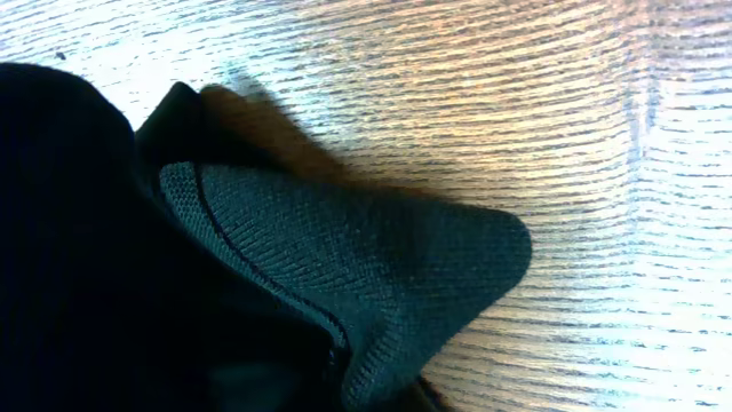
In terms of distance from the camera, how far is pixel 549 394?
0.293 ft

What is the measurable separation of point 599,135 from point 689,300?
40 millimetres

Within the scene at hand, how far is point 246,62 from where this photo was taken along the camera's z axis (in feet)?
0.311

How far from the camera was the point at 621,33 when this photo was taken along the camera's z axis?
71 mm

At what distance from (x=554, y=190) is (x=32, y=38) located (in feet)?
0.505

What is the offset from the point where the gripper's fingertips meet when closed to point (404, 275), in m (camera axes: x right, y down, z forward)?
(0.008, -0.022, -0.024)

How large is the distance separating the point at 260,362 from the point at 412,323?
0.044 meters

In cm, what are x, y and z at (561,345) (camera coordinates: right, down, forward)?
(4.7, 3.3, 8.6)

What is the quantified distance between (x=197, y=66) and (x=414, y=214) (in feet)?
0.233

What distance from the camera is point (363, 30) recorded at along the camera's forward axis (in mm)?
85

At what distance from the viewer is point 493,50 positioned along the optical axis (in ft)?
0.257

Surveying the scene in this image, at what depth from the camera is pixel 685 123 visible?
7.1 centimetres

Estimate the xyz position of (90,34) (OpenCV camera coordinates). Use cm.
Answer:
(-7.9, -4.9, 10.6)

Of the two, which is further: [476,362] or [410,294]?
[476,362]

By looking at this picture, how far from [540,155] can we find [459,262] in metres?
0.030

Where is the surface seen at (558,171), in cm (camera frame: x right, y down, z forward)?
(4.2, -0.7, 7.9)

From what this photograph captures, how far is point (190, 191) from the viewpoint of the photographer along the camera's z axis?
0.261 ft

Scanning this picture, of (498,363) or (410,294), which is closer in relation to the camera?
(410,294)

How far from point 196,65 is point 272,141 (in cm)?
3.0

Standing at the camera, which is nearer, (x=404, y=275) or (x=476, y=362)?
(x=404, y=275)

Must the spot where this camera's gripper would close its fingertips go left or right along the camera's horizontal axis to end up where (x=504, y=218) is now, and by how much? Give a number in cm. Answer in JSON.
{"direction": "right", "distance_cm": 3.2}

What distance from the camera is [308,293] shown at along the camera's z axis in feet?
0.256

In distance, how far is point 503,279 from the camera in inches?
3.12

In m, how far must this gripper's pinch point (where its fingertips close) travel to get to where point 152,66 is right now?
0.094
